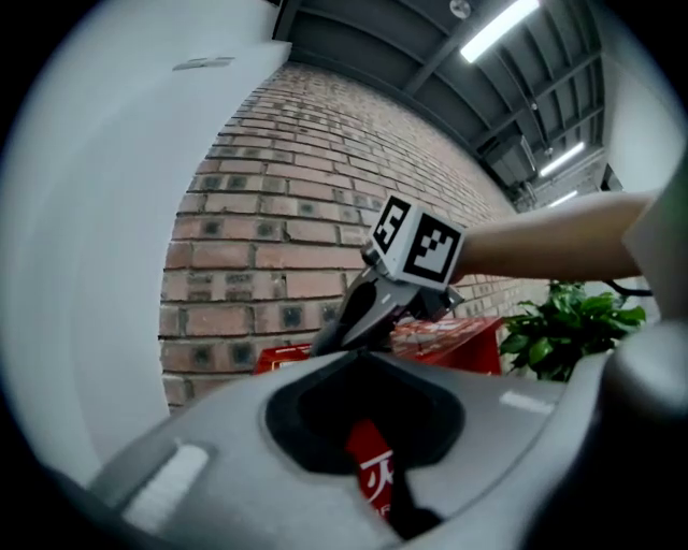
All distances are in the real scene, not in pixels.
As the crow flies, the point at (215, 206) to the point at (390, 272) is 14.5 inches.
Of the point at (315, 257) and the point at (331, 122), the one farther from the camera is the point at (331, 122).
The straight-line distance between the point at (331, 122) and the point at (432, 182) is 21.4 inches.
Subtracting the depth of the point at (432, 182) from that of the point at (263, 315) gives -17.2 inches.
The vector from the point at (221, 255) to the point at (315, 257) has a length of 7.2 inches.
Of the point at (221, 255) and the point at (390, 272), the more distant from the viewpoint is the point at (221, 255).
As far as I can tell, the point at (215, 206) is 10.5 inches from the camera.
